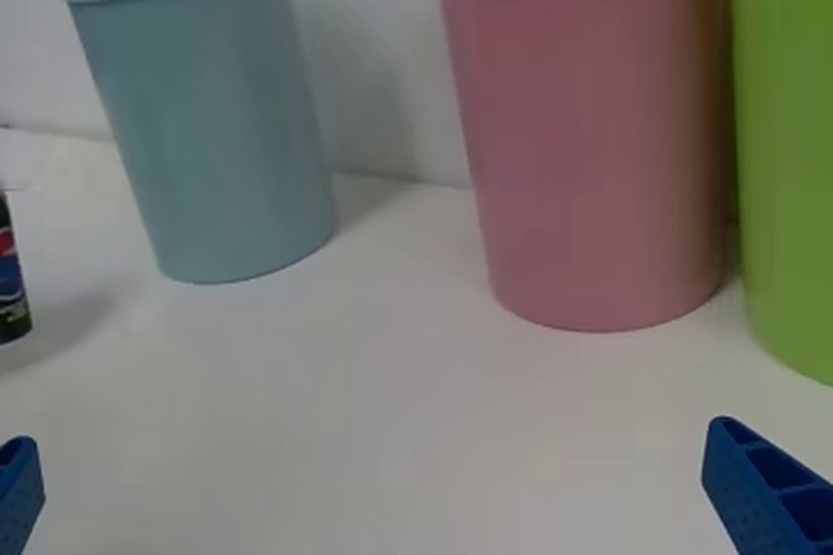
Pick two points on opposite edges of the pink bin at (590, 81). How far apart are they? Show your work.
True size ≈ 13.4 cm
Edge pixels: (465, 131), (723, 101)
Apparent size = √((723 - 465)² + (131 - 101)²) = 260 px
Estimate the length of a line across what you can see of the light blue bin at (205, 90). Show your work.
True size ≈ 13.8 cm
Edge pixels: (116, 136), (309, 92)
Apparent size = √((309 - 116)² + (136 - 92)²) = 198 px
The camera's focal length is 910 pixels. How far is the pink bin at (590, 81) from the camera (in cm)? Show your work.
Depth = focal length · true size / apparent size = 910 · 13.4 / 260 = 46.9 cm
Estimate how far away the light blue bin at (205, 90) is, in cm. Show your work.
Depth = focal length · true size / apparent size = 910 · 13.8 / 198 = 63.4 cm
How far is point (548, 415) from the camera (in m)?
0.454
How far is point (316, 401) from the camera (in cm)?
50.6
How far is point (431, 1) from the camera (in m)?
0.669
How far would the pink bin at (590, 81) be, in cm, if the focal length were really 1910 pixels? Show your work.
Depth = focal length · true size / apparent size = 1910 · 13.4 / 260 = 98.4 cm
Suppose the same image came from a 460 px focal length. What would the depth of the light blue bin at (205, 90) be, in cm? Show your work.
Depth = focal length · true size / apparent size = 460 · 13.8 / 198 = 32.1 cm
